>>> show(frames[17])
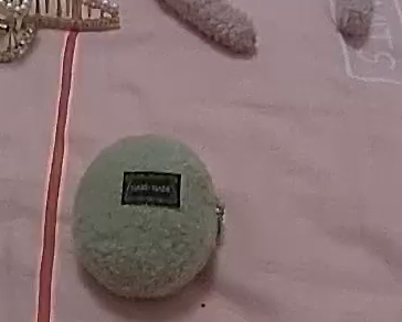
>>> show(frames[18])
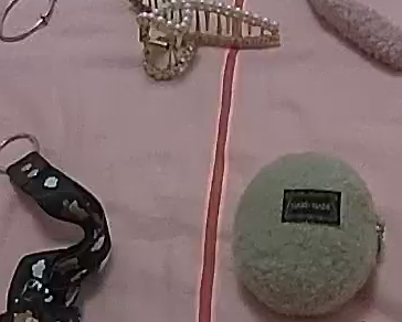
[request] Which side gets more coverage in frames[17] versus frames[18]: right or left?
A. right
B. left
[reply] A. right
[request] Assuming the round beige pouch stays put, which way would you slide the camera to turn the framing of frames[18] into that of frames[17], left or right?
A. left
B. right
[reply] B. right
